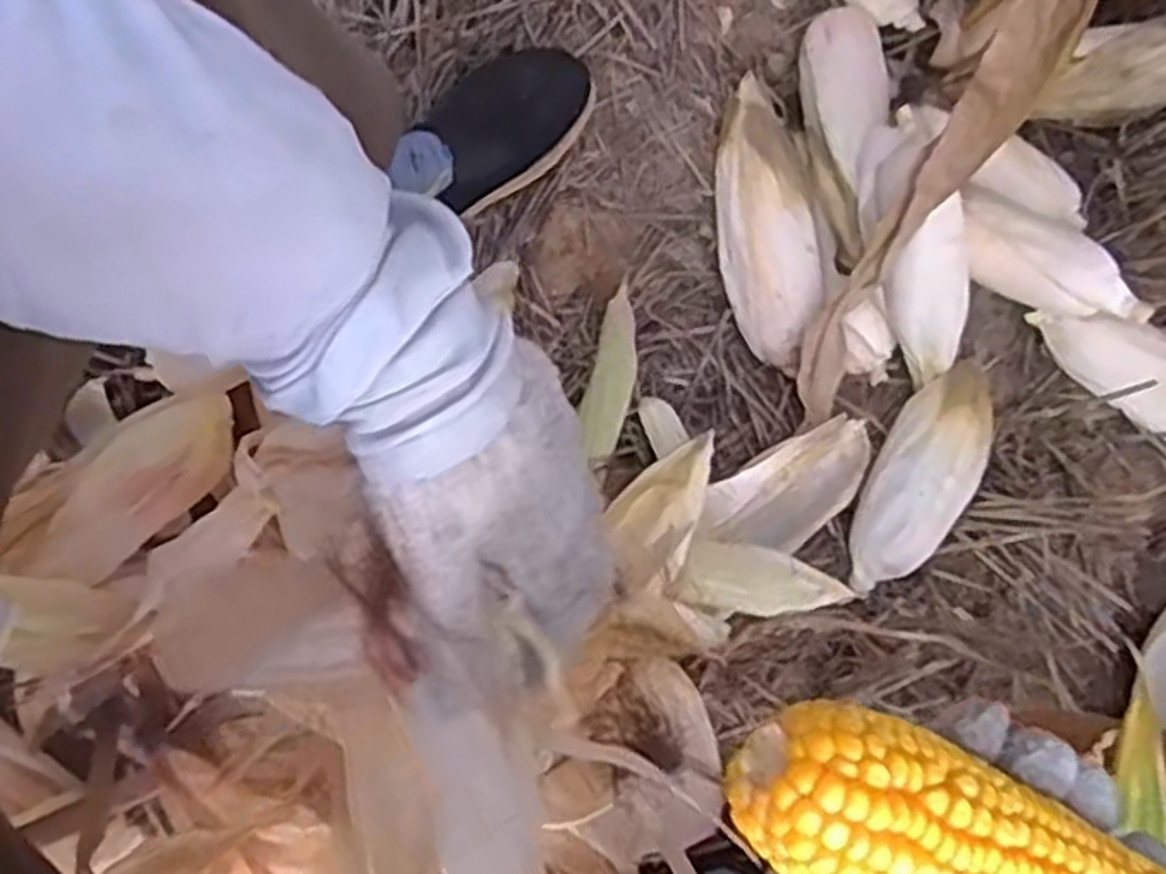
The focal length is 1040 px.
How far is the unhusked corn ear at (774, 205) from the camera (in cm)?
82.9
